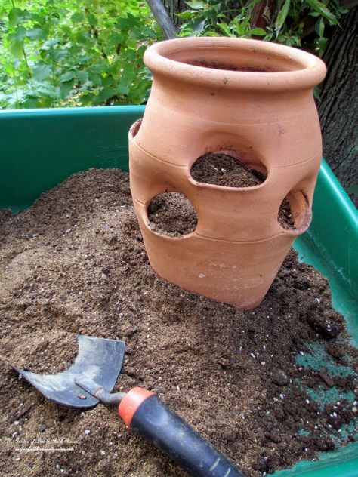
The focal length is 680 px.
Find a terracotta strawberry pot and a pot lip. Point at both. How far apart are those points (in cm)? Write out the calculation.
Terracotta strawberry pot: pixel (240, 128), depth: about 73.6 cm
Pot lip: pixel (229, 76), depth: about 70.5 cm
Offset across the image: about 5.1 cm
Depth offset = 73.6 - 70.5 = 3.1 cm
Straight-line distance = sqrt(offset across the image^2 + depth offset^2) = sqrt(5.1^2 + 3.1^2) = 6.0 cm
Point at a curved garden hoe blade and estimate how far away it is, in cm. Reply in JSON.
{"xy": [84, 366], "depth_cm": 81.5}
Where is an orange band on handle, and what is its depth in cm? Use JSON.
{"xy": [132, 403], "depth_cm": 71.8}
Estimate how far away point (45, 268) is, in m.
0.951
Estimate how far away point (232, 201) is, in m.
0.751
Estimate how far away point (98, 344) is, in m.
0.833
